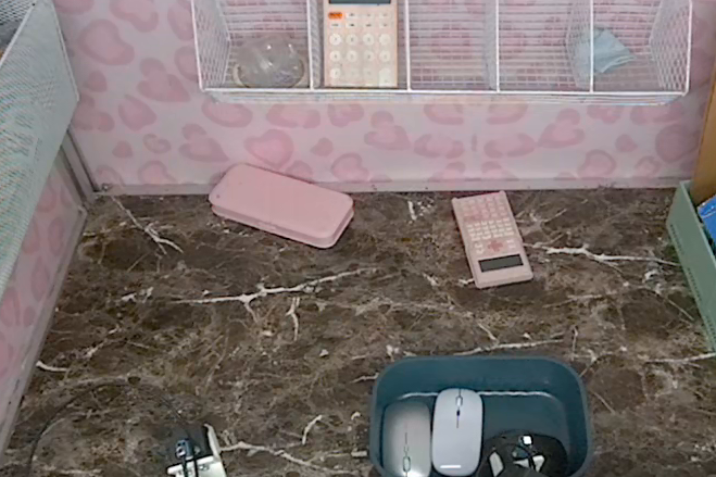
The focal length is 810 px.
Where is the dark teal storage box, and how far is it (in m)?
(517, 392), 1.006 m
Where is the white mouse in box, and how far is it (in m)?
(456, 414), 0.959 m
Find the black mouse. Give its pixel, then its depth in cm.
(538, 451), 95.1 cm
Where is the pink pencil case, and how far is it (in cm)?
(281, 205), 120.2 cm
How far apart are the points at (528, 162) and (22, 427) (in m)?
0.78
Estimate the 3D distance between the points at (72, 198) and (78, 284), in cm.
18.0
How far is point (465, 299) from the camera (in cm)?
109.6
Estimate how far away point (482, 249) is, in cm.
113.2
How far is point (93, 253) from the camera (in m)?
1.16
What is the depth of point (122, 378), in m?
1.02
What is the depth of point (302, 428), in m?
0.98
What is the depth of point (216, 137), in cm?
120.2
